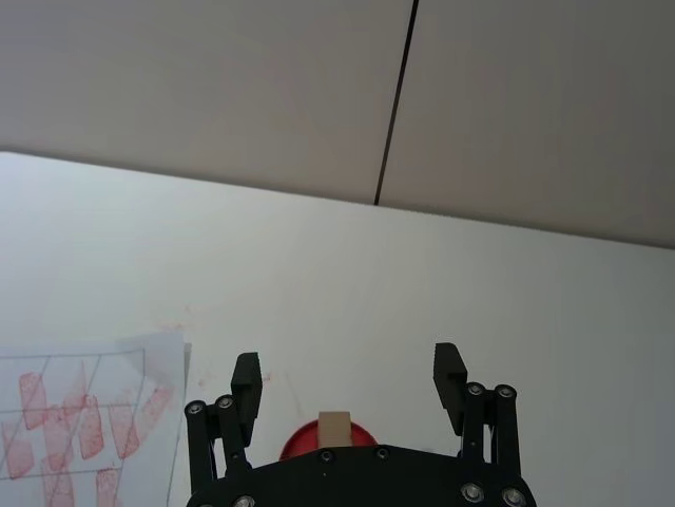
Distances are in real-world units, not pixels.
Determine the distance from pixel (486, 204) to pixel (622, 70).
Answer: About 6.1 in.
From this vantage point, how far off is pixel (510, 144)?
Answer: About 14.8 in.
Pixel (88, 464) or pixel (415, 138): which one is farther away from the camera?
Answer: Pixel (415, 138).
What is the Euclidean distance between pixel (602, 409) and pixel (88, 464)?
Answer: About 13.6 in.
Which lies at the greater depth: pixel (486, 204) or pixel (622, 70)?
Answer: Pixel (486, 204).
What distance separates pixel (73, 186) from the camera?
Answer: About 16.1 in.
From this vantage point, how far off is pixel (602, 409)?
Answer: About 11.8 in.
